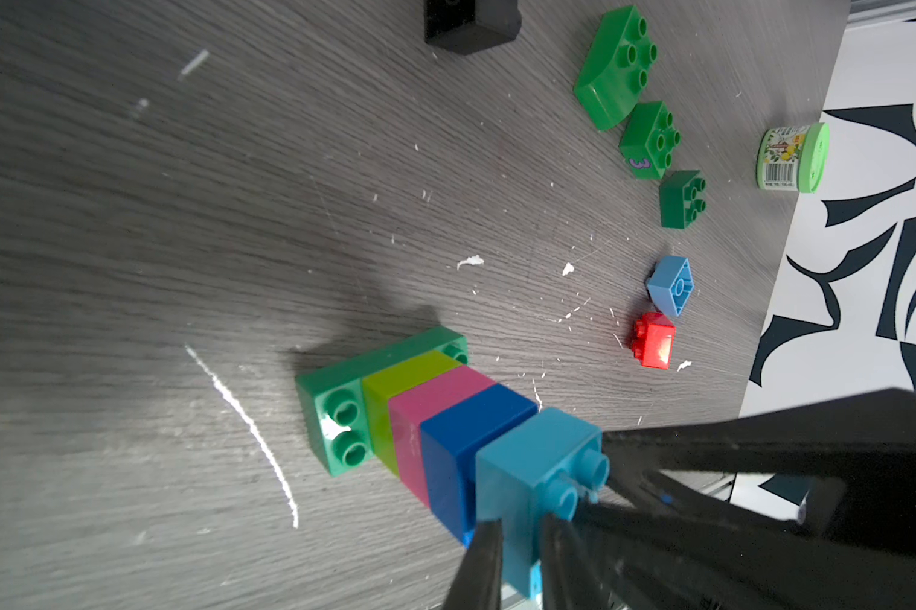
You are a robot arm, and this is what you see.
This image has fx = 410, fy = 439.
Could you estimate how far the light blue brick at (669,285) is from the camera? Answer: I'd estimate 30.3 cm.
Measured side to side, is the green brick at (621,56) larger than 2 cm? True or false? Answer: True.
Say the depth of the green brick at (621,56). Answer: Depth: 20.8 cm.
